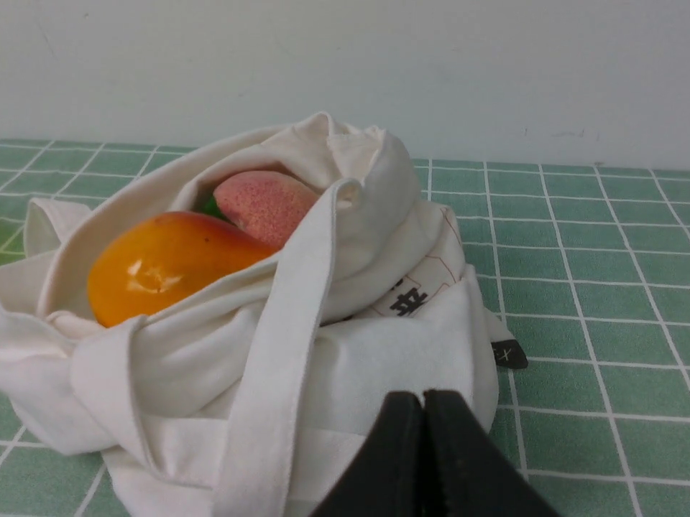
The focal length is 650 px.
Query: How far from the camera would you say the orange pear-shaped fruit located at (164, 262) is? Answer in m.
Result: Approximately 0.29 m.
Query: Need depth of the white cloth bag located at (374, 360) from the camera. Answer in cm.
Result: Close to 25 cm.
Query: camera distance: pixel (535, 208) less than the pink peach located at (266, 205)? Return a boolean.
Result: False
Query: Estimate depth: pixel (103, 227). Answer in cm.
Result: Estimated at 35 cm.
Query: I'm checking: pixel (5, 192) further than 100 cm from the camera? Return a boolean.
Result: False
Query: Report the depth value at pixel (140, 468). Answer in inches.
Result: 10 in, roughly.
